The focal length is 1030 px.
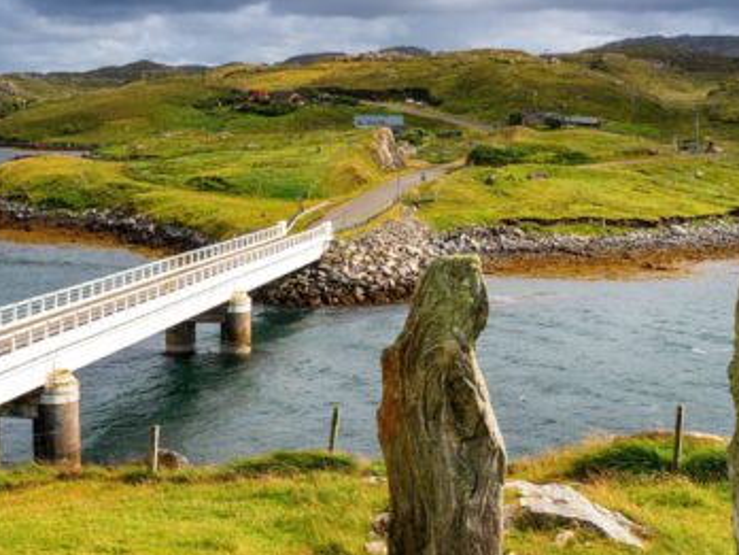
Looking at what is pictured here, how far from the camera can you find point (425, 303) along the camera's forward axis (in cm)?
1681

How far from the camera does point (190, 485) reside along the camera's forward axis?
26.1 meters

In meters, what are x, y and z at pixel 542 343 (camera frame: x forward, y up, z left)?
(64.33, -4.13, -10.76)

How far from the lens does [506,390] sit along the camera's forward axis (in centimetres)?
5260

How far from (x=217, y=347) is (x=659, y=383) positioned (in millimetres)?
27110

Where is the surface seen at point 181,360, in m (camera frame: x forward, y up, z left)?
(60.93, -4.96, 11.24)

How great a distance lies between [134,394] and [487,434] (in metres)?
38.3

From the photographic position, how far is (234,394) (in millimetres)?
53187

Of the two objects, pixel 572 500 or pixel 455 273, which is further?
pixel 572 500

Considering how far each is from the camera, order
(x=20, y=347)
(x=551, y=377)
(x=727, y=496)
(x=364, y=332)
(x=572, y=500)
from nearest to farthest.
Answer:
(x=572, y=500)
(x=727, y=496)
(x=20, y=347)
(x=551, y=377)
(x=364, y=332)

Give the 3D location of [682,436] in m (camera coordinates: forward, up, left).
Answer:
(31.21, -4.82, -9.44)

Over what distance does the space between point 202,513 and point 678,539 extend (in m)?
10.1

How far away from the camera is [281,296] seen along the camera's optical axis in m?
79.6

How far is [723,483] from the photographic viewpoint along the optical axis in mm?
27474

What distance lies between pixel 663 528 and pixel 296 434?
82.3 ft

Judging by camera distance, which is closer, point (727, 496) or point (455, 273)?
point (455, 273)

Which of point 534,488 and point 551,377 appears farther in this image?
point 551,377

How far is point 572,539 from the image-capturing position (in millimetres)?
20056

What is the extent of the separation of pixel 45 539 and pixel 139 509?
348 centimetres

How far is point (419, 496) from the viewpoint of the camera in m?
16.7

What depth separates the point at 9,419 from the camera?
151 feet

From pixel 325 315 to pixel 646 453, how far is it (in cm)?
4732

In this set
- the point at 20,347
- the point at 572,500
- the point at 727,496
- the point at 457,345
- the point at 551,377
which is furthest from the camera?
the point at 551,377
